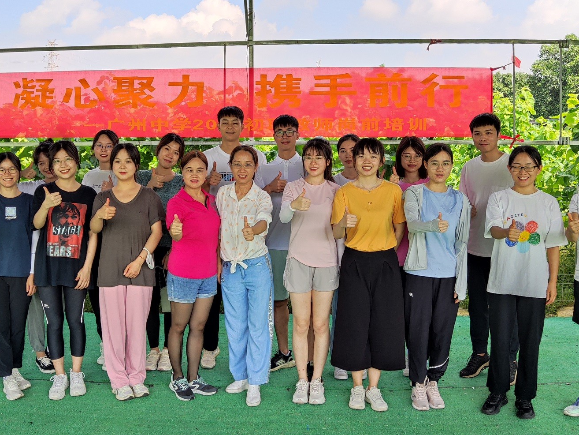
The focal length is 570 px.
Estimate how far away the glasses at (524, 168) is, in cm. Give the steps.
Edges: (510, 168), (538, 167)
Real span across the line of sight ~ 16.1 cm
Span in pixels = sqrt((538 - 510)**2 + (168 - 167)**2) = 28 px
Depth = focal length * real span / span in pixels = 570 * 16.1 / 28 = 327.8 cm
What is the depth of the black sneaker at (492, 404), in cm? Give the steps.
Edges: (503, 393), (484, 414)
Real span across the line of sight ~ 17.3 cm
Span in pixels = sqrt((503 - 484)**2 + (414 - 393)**2) = 28 px
Depth = focal length * real span / span in pixels = 570 * 17.3 / 28 = 352.2 cm
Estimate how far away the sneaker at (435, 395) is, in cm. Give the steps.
Edges: (431, 380), (437, 409)
Real span across the line of sight ~ 18.1 cm
Span in pixels = sqrt((437 - 431)**2 + (409 - 380)**2) = 30 px
Depth = focal length * real span / span in pixels = 570 * 18.1 / 30 = 343.9 cm
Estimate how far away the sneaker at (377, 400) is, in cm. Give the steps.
Edges: (368, 388), (381, 412)
Real span across the line of sight ~ 16.6 cm
Span in pixels = sqrt((381 - 368)**2 + (412 - 388)**2) = 27 px
Depth = focal length * real span / span in pixels = 570 * 16.6 / 27 = 350.4 cm
